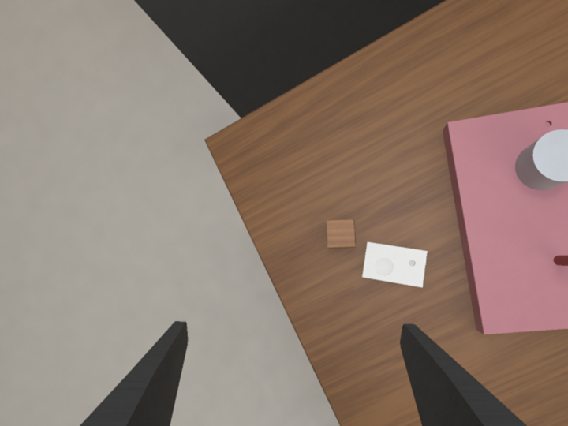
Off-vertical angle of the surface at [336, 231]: 90°
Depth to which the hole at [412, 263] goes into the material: 6 millimetres
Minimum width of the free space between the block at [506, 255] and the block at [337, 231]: 109 millimetres
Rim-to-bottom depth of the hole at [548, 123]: 4 millimetres
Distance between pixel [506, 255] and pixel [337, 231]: 166 millimetres
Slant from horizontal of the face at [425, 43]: 0°
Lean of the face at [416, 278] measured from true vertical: 90°
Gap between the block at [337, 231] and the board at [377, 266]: 11 millimetres
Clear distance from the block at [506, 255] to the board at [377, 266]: 37 millimetres
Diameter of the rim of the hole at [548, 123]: 6 millimetres
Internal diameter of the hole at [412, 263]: 7 millimetres
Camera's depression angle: 76°
